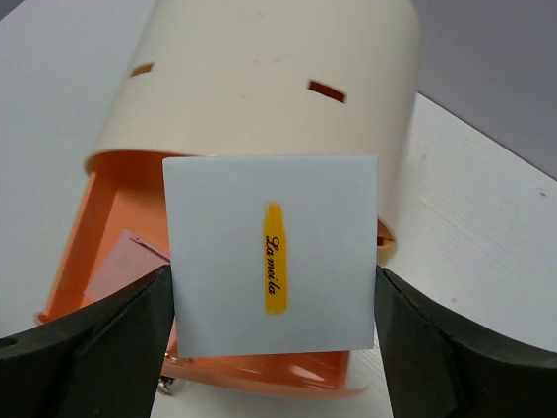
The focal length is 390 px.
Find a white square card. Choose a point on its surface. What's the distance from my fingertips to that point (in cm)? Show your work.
Where the fingertips would meet: pixel (276, 276), depth: about 14.9 cm
White square card: pixel (274, 251), depth: about 13.8 cm
Forward = object depth - fingertip depth = 13.8 - 14.9 = -1.1 cm
Right of the fingertips: about 0.0 cm
Down from the fingertips: about -1.0 cm
Distance = sqrt(forward^2 + right^2 + down^2) = sqrt((-1.1)^2 + 0.0^2 + (-1.0)^2) = 1.5 cm
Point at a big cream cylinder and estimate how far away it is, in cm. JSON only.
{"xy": [274, 80], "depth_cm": 20.9}
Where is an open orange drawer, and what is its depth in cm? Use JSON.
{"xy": [96, 258], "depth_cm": 26.9}
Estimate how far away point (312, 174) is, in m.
0.135
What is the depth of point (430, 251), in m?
0.419
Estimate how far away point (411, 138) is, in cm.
45.9
